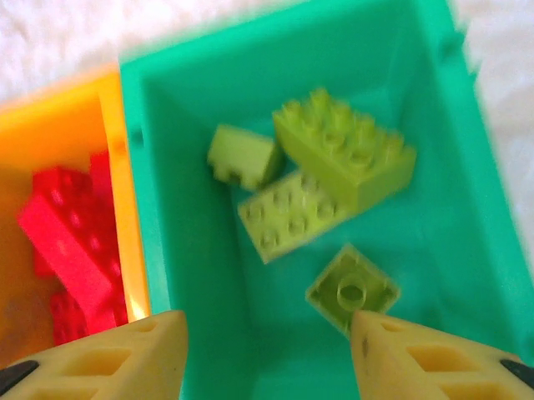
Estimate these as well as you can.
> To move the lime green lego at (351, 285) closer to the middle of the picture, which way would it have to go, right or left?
left
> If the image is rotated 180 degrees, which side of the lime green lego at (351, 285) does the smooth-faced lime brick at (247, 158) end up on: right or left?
right
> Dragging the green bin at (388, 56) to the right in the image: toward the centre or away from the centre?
away from the centre
